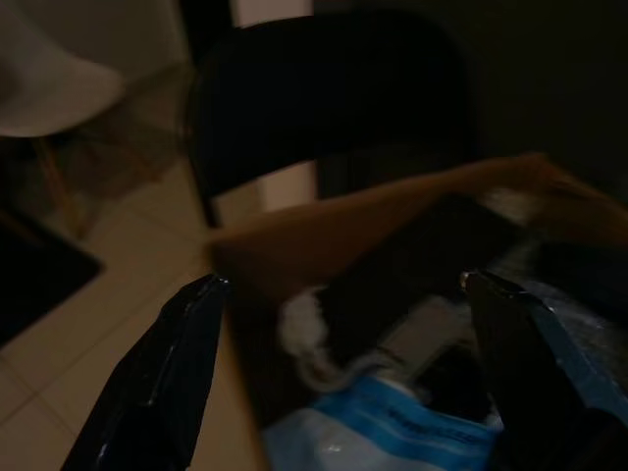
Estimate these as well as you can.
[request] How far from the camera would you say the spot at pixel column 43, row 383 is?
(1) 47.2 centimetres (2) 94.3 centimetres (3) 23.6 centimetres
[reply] (2) 94.3 centimetres
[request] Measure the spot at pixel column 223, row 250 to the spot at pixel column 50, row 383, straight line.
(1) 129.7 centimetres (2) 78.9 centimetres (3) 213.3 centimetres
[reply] (2) 78.9 centimetres
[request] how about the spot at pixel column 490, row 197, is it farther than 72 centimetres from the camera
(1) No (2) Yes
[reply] (1) No
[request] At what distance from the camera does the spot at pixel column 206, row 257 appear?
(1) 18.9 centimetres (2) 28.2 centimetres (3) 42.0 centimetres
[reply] (3) 42.0 centimetres
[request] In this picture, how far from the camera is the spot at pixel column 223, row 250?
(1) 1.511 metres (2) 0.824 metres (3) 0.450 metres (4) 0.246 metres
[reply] (3) 0.450 metres
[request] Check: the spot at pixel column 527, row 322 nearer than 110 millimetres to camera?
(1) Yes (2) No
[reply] (1) Yes
